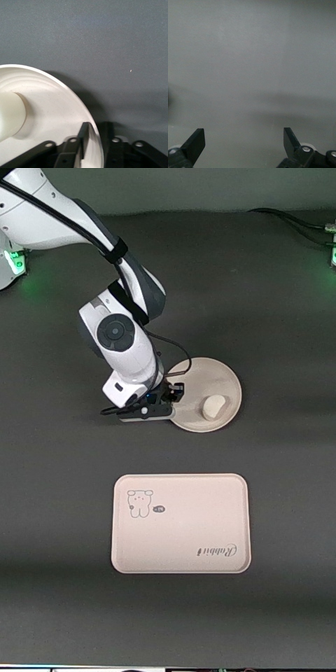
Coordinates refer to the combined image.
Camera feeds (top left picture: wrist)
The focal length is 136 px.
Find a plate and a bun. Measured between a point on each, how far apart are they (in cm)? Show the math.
Plate: at (50, 115), depth ≈ 16.7 cm
Bun: at (5, 117), depth ≈ 14.2 cm
Gap across the image ≈ 3.8 cm
Depth gap = 16.7 - 14.2 = 2.5 cm
Total distance = √(gap across the image² + depth gap²) = √(3.8² + 2.5²) = 4.5 cm
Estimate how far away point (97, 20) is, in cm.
14.7
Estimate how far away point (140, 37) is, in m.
0.14
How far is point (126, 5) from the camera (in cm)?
14.0
